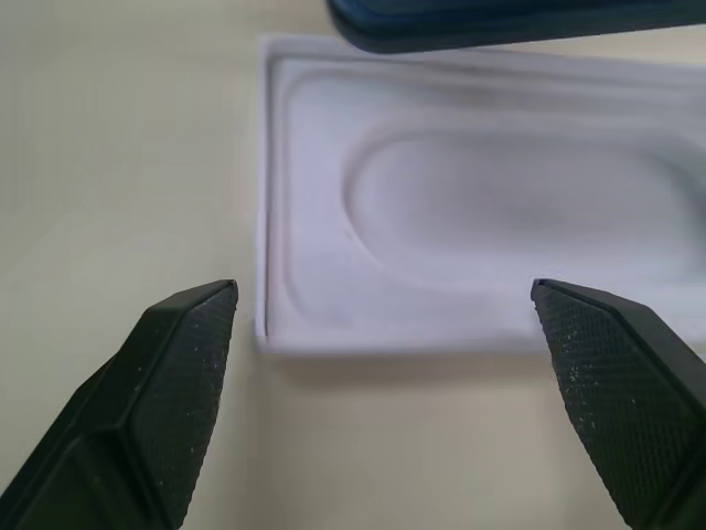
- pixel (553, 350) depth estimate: 9.2 cm.
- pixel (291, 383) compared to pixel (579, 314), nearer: Pixel (579, 314).
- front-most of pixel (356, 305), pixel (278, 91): Pixel (356, 305).
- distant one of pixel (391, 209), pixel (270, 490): Pixel (391, 209).
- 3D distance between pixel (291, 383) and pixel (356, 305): 2.6 cm.
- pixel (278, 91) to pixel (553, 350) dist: 11.2 cm.
